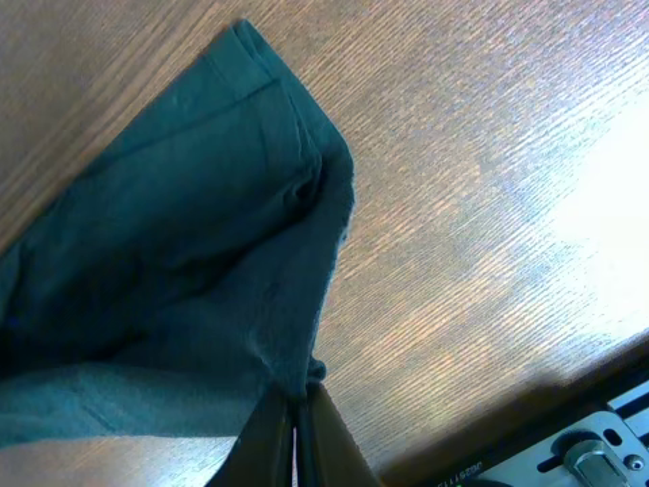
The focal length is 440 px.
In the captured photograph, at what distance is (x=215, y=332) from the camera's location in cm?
28.2

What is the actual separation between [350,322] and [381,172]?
0.10 metres

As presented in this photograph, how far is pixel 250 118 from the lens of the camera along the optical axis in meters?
0.27

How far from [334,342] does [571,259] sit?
15.0 centimetres

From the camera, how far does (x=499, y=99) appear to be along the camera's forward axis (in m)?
0.25

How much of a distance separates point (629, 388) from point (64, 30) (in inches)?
16.30

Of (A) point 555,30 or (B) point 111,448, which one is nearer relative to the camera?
(A) point 555,30

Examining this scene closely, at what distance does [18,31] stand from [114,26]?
0.256 feet

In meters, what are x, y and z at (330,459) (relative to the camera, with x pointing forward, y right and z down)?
(0.061, 0.001, 0.030)

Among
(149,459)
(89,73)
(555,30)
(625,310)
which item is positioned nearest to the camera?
(555,30)

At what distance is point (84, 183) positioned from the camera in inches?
11.73

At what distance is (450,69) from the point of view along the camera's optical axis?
0.25 meters

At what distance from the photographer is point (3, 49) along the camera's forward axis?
0.970 feet

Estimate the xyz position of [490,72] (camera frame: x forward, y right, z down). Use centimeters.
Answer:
(24.9, 9.1, -9.5)

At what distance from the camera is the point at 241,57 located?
0.27 meters

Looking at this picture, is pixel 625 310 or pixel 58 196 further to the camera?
pixel 58 196

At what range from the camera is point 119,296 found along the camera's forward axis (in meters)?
0.30

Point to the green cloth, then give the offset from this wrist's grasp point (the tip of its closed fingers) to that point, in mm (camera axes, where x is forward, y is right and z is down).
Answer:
(135, 271), offset (204, -126, -15)
